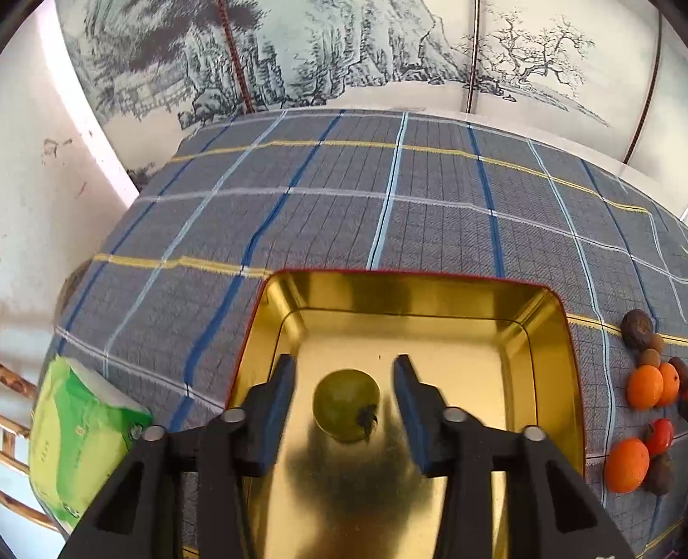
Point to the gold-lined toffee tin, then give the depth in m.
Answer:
[552, 345], 0.129 m

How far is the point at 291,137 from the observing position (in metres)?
0.36

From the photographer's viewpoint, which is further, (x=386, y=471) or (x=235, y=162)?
(x=235, y=162)

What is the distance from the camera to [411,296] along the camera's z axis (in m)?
0.16

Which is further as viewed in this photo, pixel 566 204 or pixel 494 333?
pixel 566 204

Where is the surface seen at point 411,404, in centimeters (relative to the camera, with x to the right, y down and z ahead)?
(2.0, 3.7, 7.6)

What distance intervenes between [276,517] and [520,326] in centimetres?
19.8

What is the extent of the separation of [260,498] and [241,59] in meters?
0.69

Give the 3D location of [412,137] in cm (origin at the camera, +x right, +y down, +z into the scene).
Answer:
(9.2, -19.2, 33.5)

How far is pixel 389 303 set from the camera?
6.70 inches

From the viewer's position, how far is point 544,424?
0.12m

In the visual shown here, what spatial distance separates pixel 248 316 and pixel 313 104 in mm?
531

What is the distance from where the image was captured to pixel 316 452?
0.454 ft

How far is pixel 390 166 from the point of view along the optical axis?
11.54 inches

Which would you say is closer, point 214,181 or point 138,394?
point 138,394

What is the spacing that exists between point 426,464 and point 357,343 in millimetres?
121

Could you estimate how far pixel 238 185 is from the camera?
0.30 metres

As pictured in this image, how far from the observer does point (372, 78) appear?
0.47 meters
